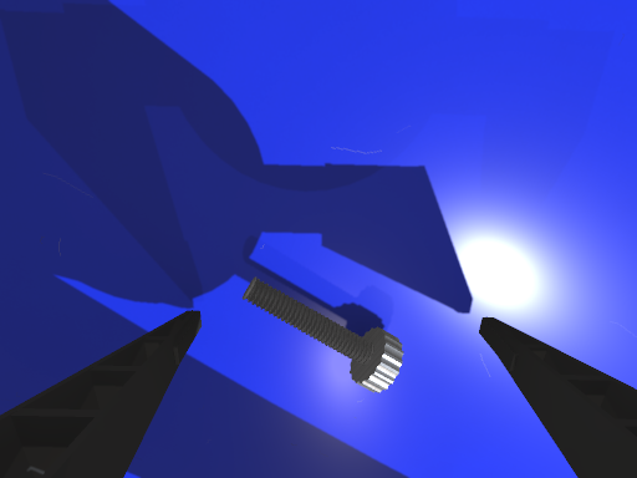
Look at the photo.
In the real scene, the point at (x=190, y=42) and the bolt at (x=368, y=354) are separated by 10 centimetres, point to point.
The Euclidean distance from the point at (x=367, y=102) to the point at (x=189, y=84) measures 5 centimetres.
The camera depth at the point at (x=340, y=305) is 11 centimetres.
The distance between the camera and the point at (x=347, y=380) comes out to 12 centimetres.
